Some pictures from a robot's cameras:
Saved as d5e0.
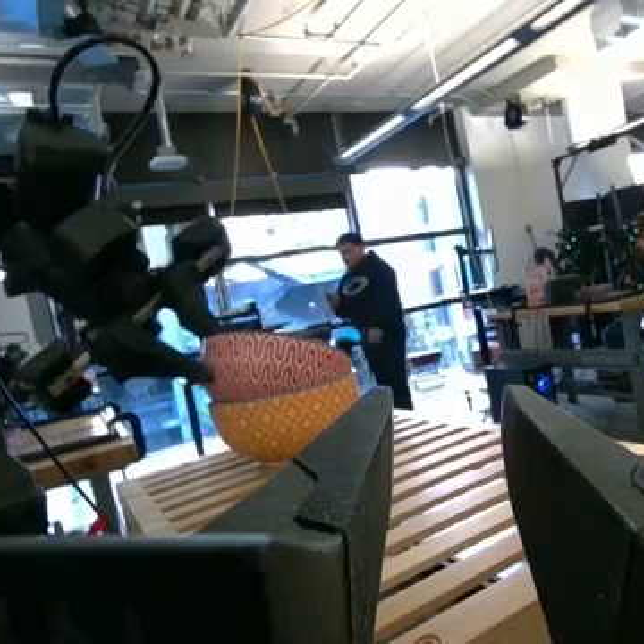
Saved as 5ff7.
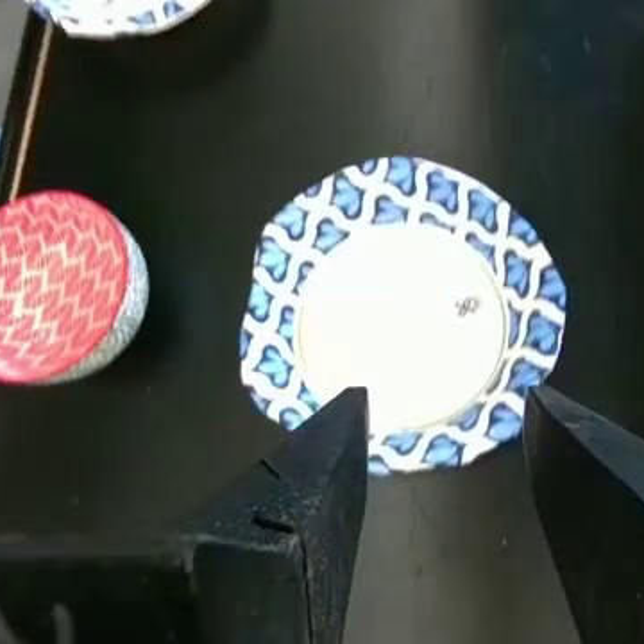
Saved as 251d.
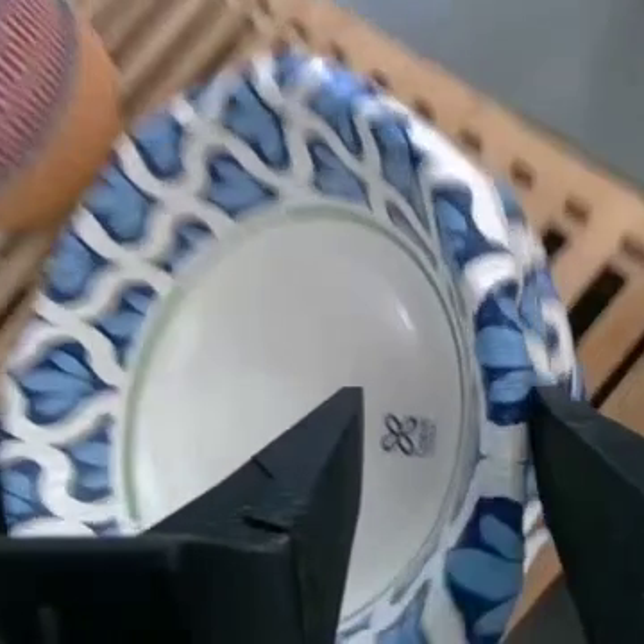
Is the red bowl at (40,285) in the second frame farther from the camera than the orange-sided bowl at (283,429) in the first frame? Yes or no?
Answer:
no
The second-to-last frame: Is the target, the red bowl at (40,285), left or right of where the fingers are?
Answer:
left
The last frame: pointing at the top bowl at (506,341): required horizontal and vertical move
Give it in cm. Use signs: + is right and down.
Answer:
[0.9, -1.2]
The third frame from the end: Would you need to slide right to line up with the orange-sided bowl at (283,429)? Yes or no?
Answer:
no
